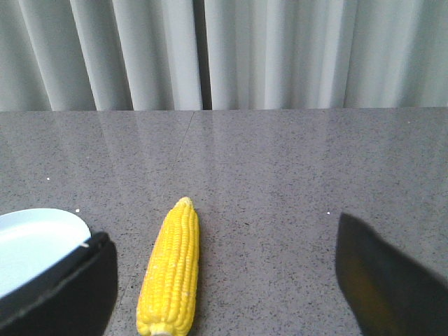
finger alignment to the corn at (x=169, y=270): 5.3 cm to the left, 13.7 cm down
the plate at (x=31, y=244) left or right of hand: left
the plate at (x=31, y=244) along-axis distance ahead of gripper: 25.6 cm
